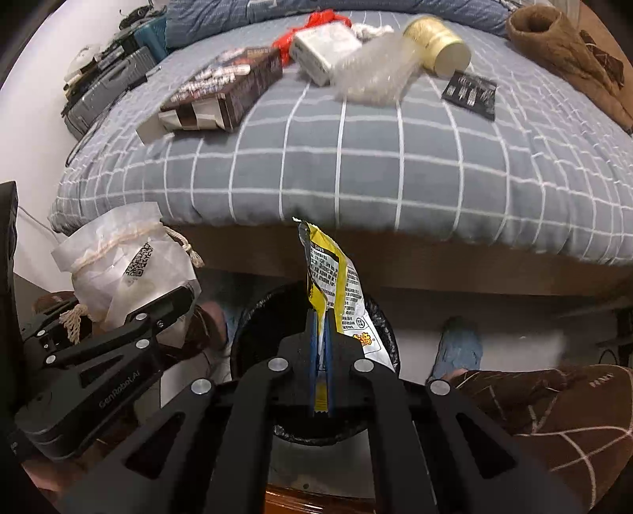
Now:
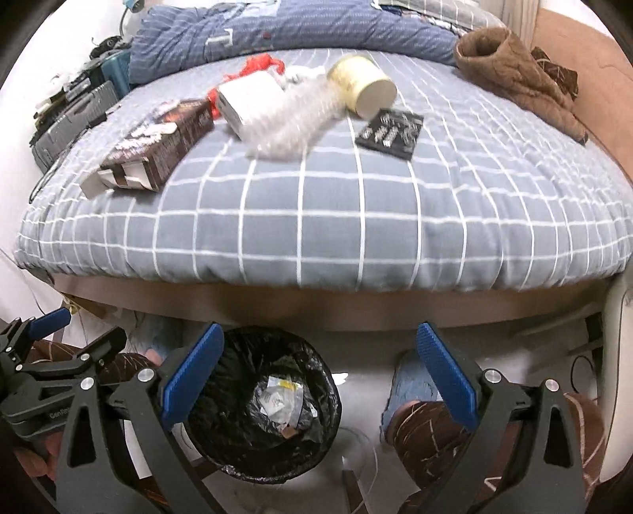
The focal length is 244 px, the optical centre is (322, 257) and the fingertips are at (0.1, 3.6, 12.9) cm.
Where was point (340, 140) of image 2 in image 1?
[426, 94]
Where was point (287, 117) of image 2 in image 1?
[376, 64]
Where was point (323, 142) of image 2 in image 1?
[410, 94]
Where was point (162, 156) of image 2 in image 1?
[238, 96]
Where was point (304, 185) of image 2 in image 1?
[403, 130]
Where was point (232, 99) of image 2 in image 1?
[311, 44]
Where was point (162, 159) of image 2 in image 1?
[237, 99]
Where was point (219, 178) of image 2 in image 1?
[308, 118]
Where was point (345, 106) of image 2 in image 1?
[422, 64]
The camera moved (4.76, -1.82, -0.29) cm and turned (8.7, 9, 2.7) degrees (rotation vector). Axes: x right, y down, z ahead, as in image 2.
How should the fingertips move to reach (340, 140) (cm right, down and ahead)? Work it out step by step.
Same point in image 1: (426, 94)
Lens distortion: too large to triangulate
Estimated depth ≈ 23.1 cm
Right of the camera ≈ 1.8 cm
Down from the camera ≈ -12.1 cm
Offset = (right, down, depth) - fingertips = (1.8, -12.1, 23.1) - (0.1, 3.6, 12.9) = (1.7, -15.7, 10.2) cm
Would the fingertips close on that exact spot? no
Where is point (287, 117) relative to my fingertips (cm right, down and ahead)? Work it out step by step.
Same point in image 1: (376, 64)
Lens distortion: too large to triangulate
Estimated depth ≈ 20.3 cm
Right of the camera ≈ -3.3 cm
Down from the camera ≈ -13.4 cm
Offset = (right, down, depth) - fingertips = (-3.3, -13.4, 20.3) - (0.1, 3.6, 12.9) = (-3.4, -17.0, 7.4) cm
Would the fingertips close on that exact spot? no
